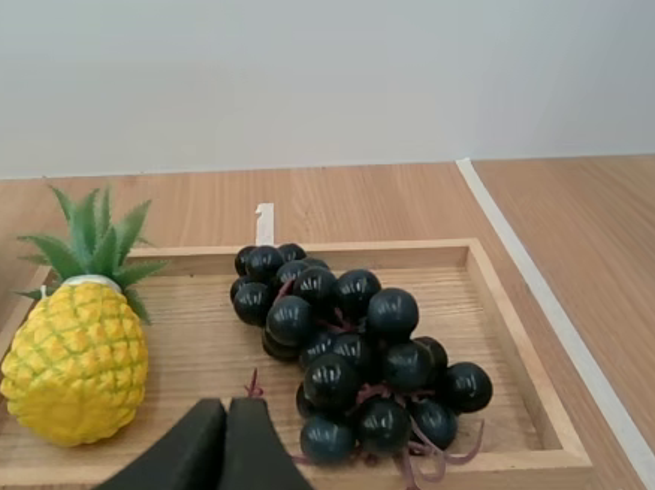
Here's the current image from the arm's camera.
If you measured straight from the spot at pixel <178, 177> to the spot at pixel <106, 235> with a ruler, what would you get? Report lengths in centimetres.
Roughly 19.5 cm
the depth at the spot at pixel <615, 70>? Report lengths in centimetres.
Roughly 46.0 cm
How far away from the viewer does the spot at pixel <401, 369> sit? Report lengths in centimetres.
Roughly 22.3 cm
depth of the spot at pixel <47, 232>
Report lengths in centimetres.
Roughly 40.2 cm
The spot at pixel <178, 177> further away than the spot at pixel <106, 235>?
Yes
